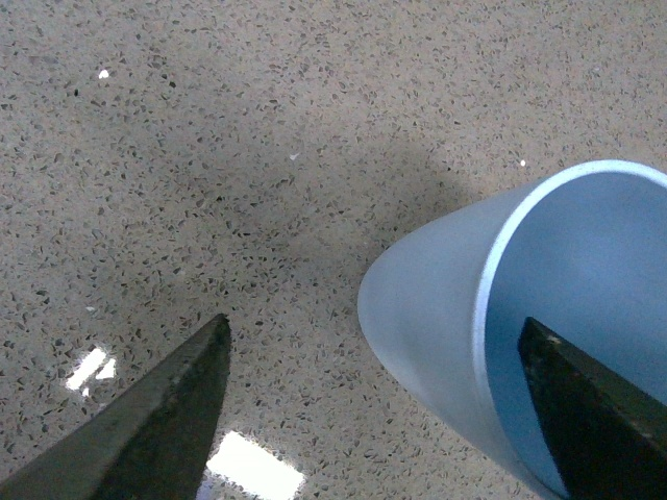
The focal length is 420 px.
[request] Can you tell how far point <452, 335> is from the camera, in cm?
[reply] Roughly 8.9cm from the viewpoint.
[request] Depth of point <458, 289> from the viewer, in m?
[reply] Estimated at 0.089m.
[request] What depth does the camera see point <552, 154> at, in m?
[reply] Depth: 0.230m.
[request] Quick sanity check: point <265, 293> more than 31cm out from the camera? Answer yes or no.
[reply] no
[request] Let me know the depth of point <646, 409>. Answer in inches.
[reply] About 2.7in.
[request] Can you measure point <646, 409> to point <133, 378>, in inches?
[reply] Close to 6.0in.
